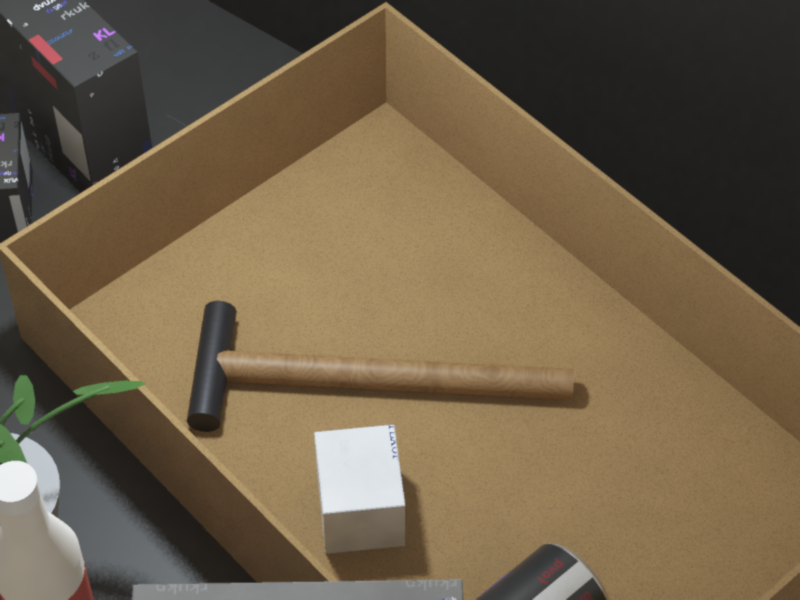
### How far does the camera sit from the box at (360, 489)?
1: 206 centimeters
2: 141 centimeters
2

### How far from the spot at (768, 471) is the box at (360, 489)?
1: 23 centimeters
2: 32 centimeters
2

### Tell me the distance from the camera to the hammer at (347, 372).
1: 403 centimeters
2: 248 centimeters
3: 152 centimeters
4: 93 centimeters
3

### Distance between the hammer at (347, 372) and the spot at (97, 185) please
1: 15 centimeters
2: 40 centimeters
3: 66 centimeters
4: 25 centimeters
4

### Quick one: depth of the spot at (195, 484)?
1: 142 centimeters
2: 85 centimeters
1

